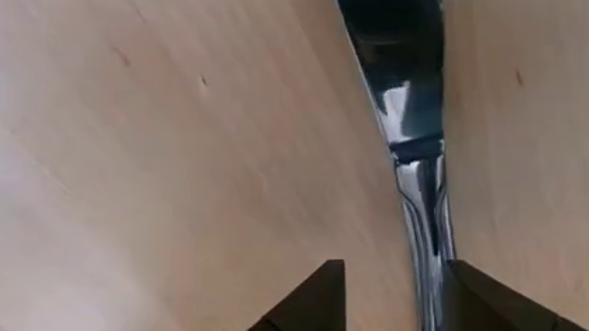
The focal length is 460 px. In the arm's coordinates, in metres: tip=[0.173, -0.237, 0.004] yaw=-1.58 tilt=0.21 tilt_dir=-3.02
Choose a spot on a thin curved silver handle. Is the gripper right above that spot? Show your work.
Thin curved silver handle: pixel (420, 173)
Spot straight below the gripper: (391, 246)
Error right in the image: about 0.005 m
Error up in the image: about 0.024 m
Image right, in the arm's axes = (cos(yaw), sin(yaw)) = (cos(-1.58), sin(-1.58)) = (-0.009, -1.000)
Image up, in the arm's axes = (-sin(yaw), cos(yaw)) = (1.000, -0.009)
Move = error right * image right + error up * image up = 0.005 * (-0.009, -1.000) + 0.024 * (1.000, -0.009) = (0.024, -0.005) m
New position = tip + move = (0.173, -0.237) + (0.024, -0.005) = (0.197, -0.242) m
Distance to move = sqrt(0.024^2 + (-0.005)^2) = 0.025 m
Lined up (within 0.02 m)? 0.025 >= 0.02, so no
